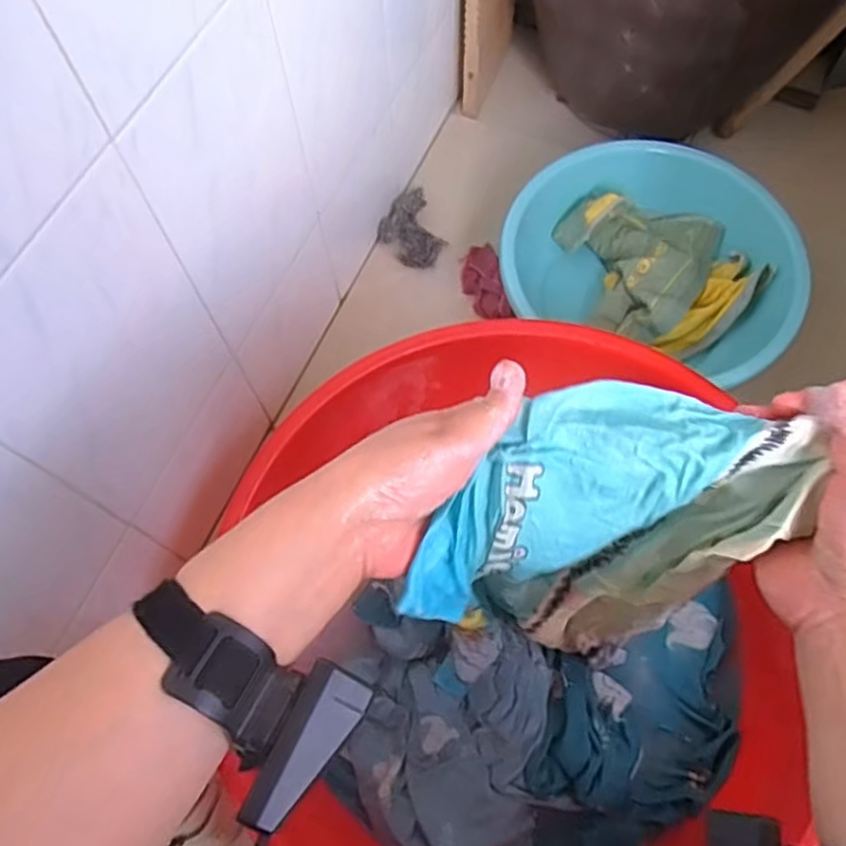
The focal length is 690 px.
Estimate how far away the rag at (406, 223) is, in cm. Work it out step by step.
Endpoints: (400, 194), (432, 267)
Physical size ≈ 11.3 cm
Size in pixels = √((432 − 400)² + (267 − 194)²) = 80 px
Distance from the camera = focal length × physical size / size in pixels = 690 × 11.3 / 80 = 97.5 cm
